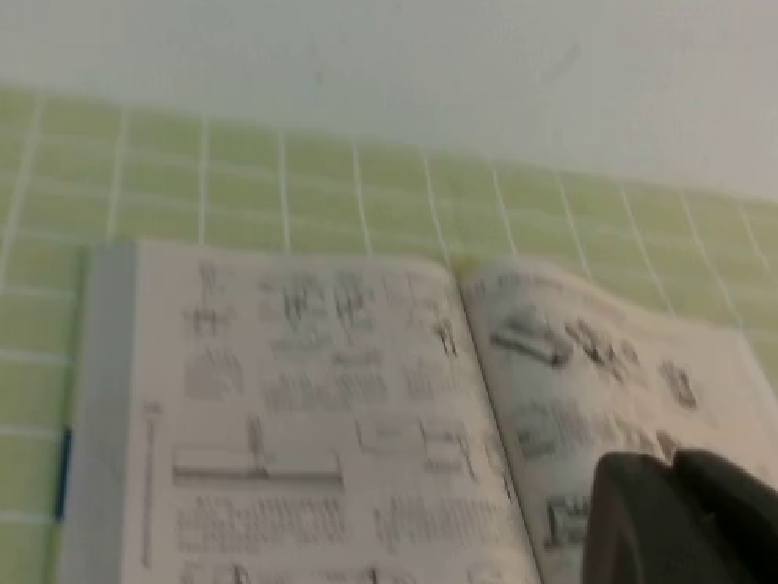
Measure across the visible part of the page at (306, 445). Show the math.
True size ~ 17.2 cm
Opposite edges: (132, 445), (499, 445)
Apparent size = 499 - 132 = 367 px
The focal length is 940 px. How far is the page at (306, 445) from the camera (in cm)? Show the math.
Depth = focal length * true size / apparent size = 940 * 17.2 / 367 = 44.1 cm
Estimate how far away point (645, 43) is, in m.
0.60
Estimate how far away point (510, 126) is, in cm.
64.9
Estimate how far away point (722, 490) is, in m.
0.10
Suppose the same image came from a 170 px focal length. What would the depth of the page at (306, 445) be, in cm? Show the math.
Depth = focal length * true size / apparent size = 170 * 17.2 / 367 = 8.0 cm
